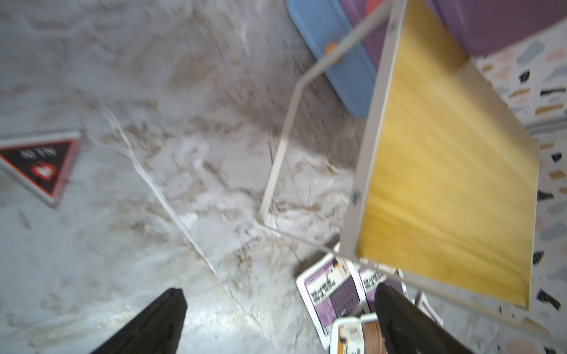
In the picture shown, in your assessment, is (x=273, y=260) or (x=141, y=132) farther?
(x=273, y=260)

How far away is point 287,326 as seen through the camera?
0.916ft

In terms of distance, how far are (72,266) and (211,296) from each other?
137mm

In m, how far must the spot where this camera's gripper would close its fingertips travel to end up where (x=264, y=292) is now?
0.193

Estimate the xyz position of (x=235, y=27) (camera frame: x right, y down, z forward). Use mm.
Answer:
(-59, -196, 265)

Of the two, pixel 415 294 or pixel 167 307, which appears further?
pixel 415 294

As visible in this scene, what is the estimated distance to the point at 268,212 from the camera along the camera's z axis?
0.896ft

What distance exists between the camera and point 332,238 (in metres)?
0.318

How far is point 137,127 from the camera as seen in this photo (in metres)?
0.215

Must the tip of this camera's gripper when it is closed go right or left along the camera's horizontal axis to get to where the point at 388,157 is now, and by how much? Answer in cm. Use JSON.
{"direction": "right", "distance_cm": 7.4}

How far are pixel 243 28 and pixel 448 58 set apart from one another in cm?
23.8

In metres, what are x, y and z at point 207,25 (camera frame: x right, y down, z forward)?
(-0.091, -0.187, 0.250)

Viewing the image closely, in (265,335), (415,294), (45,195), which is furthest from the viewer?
(415,294)

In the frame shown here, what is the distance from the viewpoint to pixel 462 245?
170mm

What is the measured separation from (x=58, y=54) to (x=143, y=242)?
0.188 m

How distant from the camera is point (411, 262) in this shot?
0.467 ft

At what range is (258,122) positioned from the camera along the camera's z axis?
0.894ft

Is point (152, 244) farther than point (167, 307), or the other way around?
point (152, 244)

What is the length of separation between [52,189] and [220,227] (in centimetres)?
15.8

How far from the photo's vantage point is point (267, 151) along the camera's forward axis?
0.905 feet

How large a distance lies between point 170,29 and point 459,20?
292 mm

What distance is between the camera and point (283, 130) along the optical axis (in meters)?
0.287

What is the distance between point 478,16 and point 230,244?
12.44 inches

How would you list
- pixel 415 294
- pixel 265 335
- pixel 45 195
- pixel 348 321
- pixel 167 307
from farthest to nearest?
pixel 415 294 > pixel 348 321 > pixel 265 335 > pixel 45 195 > pixel 167 307

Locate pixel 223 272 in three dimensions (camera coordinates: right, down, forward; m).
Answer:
(-0.069, 0.102, 0.246)

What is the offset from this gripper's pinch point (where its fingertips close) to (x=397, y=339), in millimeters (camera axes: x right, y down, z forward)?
(48, 9, -14)

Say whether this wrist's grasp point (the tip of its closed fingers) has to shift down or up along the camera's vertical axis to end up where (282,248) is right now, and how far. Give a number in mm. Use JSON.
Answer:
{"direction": "down", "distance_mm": 35}
